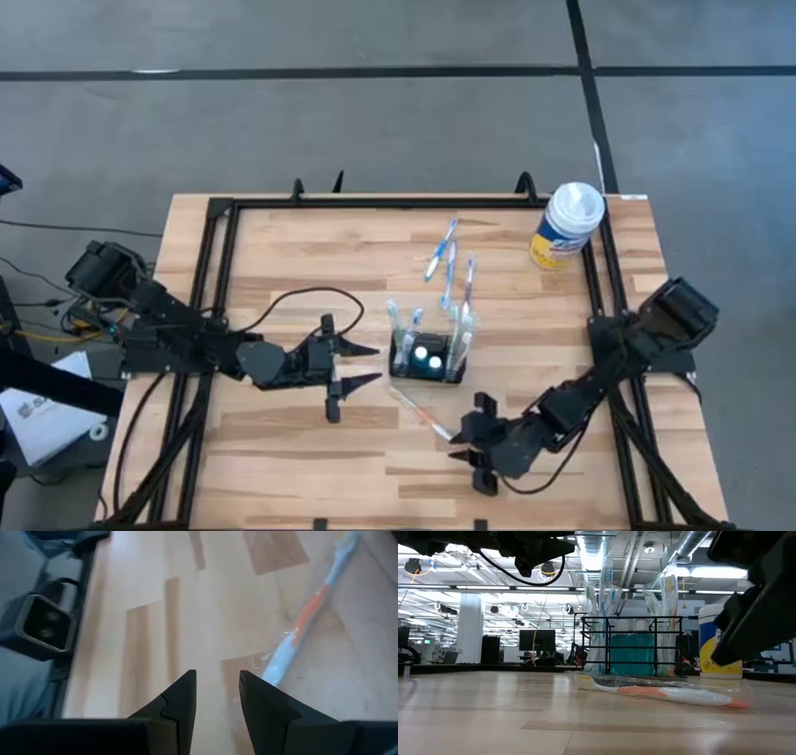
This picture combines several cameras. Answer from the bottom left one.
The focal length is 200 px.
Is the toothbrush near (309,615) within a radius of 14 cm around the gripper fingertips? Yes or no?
yes
